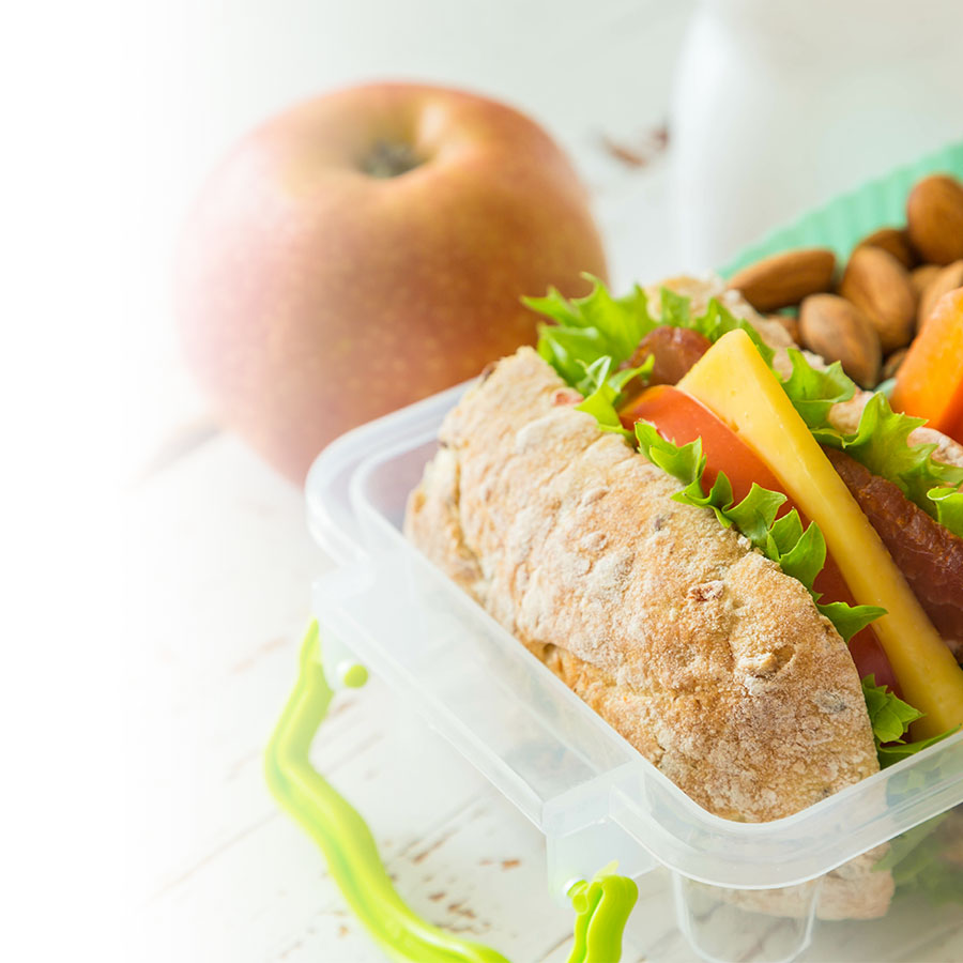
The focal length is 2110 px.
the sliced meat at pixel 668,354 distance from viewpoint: 14 inches
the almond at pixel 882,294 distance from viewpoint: 16 inches
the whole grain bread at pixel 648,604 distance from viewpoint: 12 inches
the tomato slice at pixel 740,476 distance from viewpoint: 13 inches
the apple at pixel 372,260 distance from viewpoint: 17 inches
